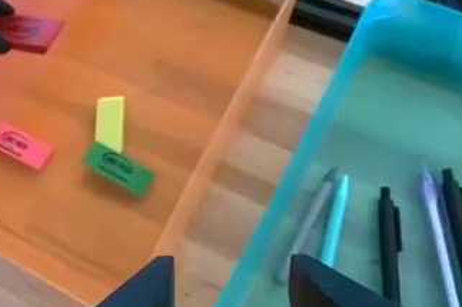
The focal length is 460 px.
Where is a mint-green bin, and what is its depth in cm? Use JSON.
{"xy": [459, 94], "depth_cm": 32.4}
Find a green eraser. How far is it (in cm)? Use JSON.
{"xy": [106, 160], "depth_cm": 33.0}
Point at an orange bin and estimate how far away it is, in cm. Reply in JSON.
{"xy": [173, 3], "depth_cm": 37.6}
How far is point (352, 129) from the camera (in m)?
0.329
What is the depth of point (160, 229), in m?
0.327
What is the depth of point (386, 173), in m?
0.317
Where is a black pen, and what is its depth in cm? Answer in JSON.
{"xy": [456, 206], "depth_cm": 29.9}
